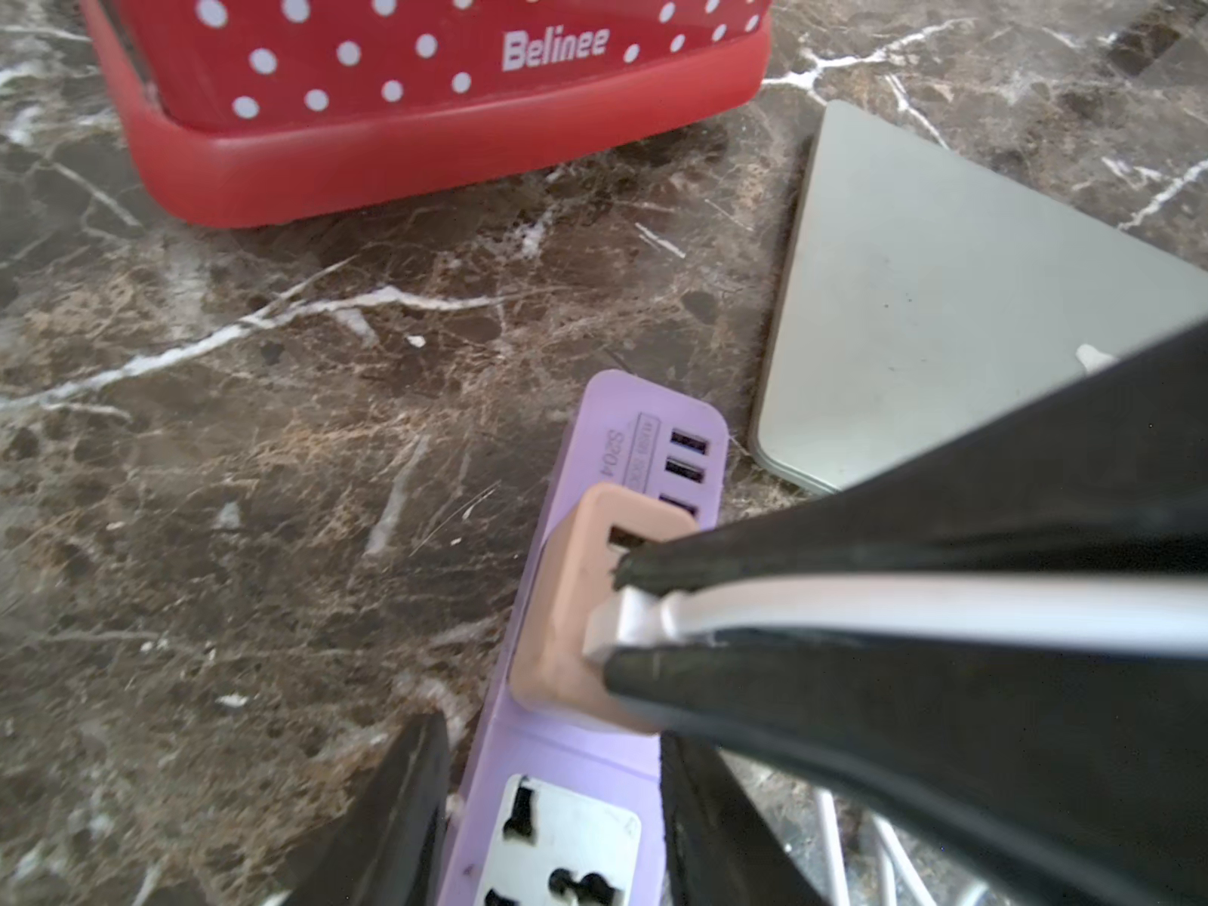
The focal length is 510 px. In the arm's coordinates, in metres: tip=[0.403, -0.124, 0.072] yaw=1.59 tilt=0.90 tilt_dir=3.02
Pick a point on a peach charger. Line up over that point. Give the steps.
Peach charger: at (556, 627)
Going straight down, the gripper lands at: (527, 730)
Error right in the picture ≈ -0.002 m
Error up in the picture ≈ 0.018 m
Picture right, in the arm's axes = (cos(yaw), sin(yaw)) = (cos(1.59), sin(1.59)) = (-0.019, 1.000)
Picture up, in the arm's axes = (-sin(yaw), cos(yaw)) = (-1.000, -0.019)
Move = error right × picture right + error up × picture up = -0.002 × (-0.019, 1.000) + 0.018 × (-1.000, -0.019) = (-0.018, -0.002) m
Goal = tip + move = (0.403, -0.124) + (-0.018, -0.002) = (0.385, -0.126) m
Distance to move = √((-0.018)² + (-0.002)²) = 0.018 m
Lined up already (within 0.02 m)? 0.018 < 0.02, so yes
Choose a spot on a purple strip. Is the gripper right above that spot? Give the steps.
Purple strip: at (603, 408)
Going straight down, the gripper lands at: (527, 730)
Error right in the picture ≈ 0.023 m
Error up in the picture ≈ 0.084 m
Picture right, in the arm's axes = (cos(yaw), sin(yaw)) = (cos(1.59), sin(1.59)) = (-0.019, 1.000)
Picture up, in the arm's axes = (-sin(yaw), cos(yaw)) = (-1.000, -0.019)
Move = error right × picture right + error up × picture up = 0.023 × (-0.019, 1.000) + 0.084 × (-1.000, -0.019) = (-0.084, 0.021) m
Goal = tip + move = (0.403, -0.124) + (-0.084, 0.021) = (0.319, -0.103) m
Distance to move = √((-0.084)² + 0.021²) = 0.087 m
Lined up (within 0.02 m)? 0.087 ≥ 0.02, so no
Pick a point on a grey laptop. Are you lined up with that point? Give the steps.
Grey laptop: at (930, 314)
Going straight down, the gripper lands at: (527, 730)
Error right in the picture ≈ 0.180 m
Error up in the picture ≈ 0.151 m
Picture right, in the arm's axes = (cos(yaw), sin(yaw)) = (cos(1.59), sin(1.59)) = (-0.019, 1.000)
Picture up, in the arm's axes = (-sin(yaw), cos(yaw)) = (-1.000, -0.019)
Move = error right × picture right + error up × picture up = 0.180 × (-0.019, 1.000) + 0.151 × (-1.000, -0.019) = (-0.154, 0.177) m
Goal = tip + move = (0.403, -0.124) + (-0.154, 0.177) = (0.249, 0.053) m
Distance to move = √((-0.154)² + 0.177²) = 0.235 m
Lined up (within 0.02 m)? 0.235 ≥ 0.02, so no
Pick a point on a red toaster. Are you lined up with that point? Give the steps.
Red toaster: at (443, 103)
Going straight down, the gripper lands at: (527, 730)
Error right in the picture ≈ -0.033 m
Error up in the picture ≈ 0.184 m
Picture right, in the arm's axes = (cos(yaw), sin(yaw)) = (cos(1.59), sin(1.59)) = (-0.019, 1.000)
Picture up, in the arm's axes = (-sin(yaw), cos(yaw)) = (-1.000, -0.019)
Move = error right × picture right + error up × picture up = -0.033 × (-0.019, 1.000) + 0.184 × (-1.000, -0.019) = (-0.183, -0.036) m
Goal = tip + move = (0.403, -0.124) + (-0.183, -0.036) = (0.220, -0.160) m
Distance to move = √((-0.183)² + (-0.036)²) = 0.187 m
Lined up (within 0.02 m)? 0.187 ≥ 0.02, so no
